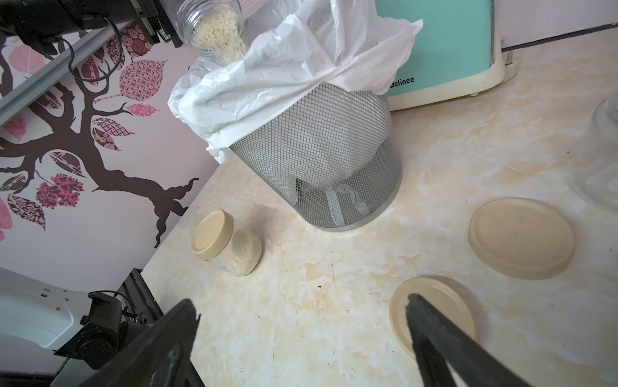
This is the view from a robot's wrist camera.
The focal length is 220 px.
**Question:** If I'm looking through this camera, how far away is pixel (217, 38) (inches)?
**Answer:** Around 10.1 inches

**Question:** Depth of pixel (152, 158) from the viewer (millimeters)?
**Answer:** Around 692 millimeters

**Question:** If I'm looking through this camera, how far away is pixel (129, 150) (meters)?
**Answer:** Around 0.648 meters

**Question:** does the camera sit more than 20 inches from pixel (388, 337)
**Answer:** Nope

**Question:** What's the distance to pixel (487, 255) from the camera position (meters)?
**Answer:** Around 0.243 meters

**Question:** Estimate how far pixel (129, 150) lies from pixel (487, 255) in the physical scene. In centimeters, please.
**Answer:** Around 84.8 centimeters

